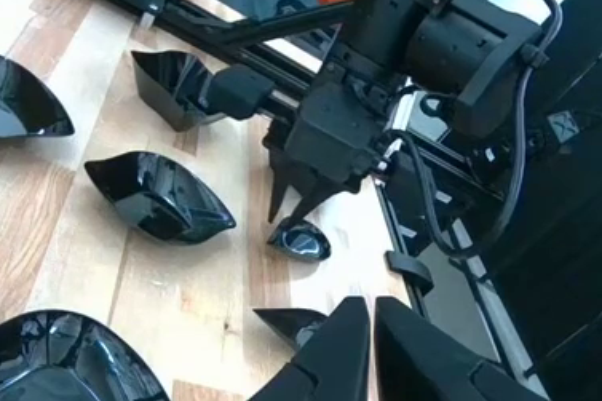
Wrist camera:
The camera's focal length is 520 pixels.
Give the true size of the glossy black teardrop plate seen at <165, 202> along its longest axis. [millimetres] Approx. 85 millimeters.
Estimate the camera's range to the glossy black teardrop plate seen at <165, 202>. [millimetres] Approx. 364 millimeters.
